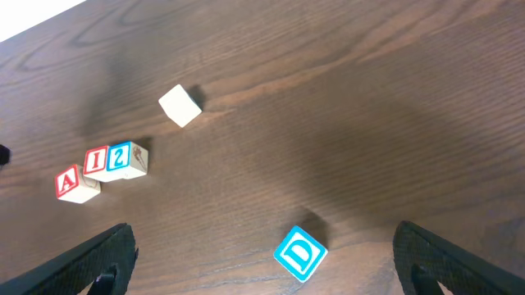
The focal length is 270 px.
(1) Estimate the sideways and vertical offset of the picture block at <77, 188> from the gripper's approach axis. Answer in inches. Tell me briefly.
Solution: Move the gripper 7.8 in left and 3.5 in down.
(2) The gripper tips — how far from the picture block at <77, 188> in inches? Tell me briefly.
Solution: I'd put it at 10.8 in.
